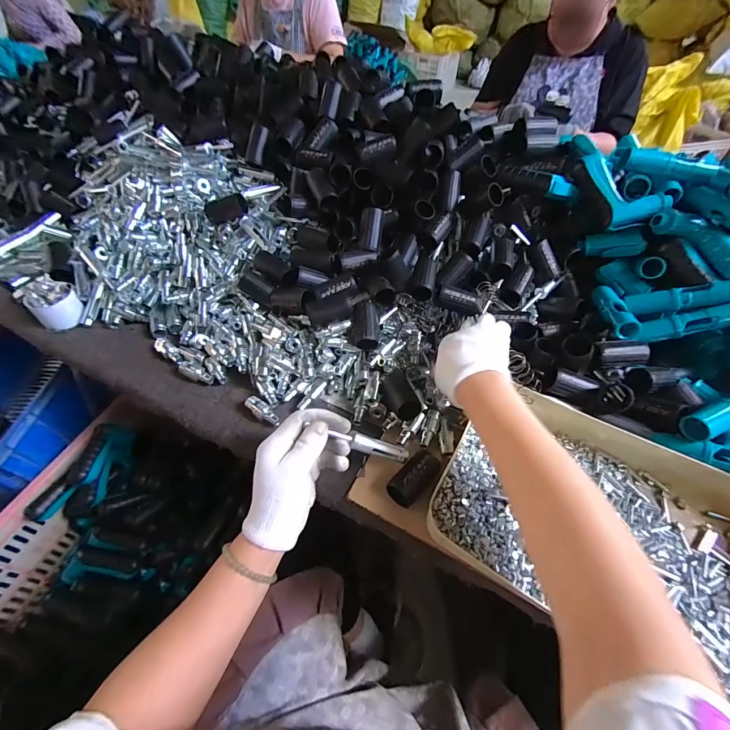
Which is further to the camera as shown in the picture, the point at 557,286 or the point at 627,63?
the point at 627,63

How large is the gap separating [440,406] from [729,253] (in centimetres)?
44.0

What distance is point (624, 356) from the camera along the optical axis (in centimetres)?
44.5

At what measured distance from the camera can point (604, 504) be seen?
0.263 m

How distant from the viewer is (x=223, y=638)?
1.041 feet

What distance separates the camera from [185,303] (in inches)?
22.35

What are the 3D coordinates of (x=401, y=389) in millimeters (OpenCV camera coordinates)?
(46, 31, 446)

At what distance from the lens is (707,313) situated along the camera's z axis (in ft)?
1.504

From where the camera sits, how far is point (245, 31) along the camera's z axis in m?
1.480

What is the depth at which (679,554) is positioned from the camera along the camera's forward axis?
0.360 metres

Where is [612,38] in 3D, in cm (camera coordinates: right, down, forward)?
(77.0, -101.8, 110.5)

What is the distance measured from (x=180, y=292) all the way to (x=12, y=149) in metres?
0.725

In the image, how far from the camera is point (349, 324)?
498mm

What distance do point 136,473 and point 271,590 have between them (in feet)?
1.272

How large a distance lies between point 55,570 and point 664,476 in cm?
106.6

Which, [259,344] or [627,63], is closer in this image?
[259,344]

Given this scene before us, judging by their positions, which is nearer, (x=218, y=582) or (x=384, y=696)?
(x=218, y=582)

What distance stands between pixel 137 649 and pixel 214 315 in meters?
0.403

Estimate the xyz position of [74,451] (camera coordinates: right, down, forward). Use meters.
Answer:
(-0.558, 0.166, 0.681)

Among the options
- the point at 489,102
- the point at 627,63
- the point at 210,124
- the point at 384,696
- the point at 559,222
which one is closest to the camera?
the point at 384,696

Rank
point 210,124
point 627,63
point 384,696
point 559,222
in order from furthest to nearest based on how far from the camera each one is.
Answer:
point 627,63 → point 210,124 → point 559,222 → point 384,696

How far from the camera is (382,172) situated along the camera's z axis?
1.787ft

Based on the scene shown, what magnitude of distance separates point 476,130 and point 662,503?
0.576 m
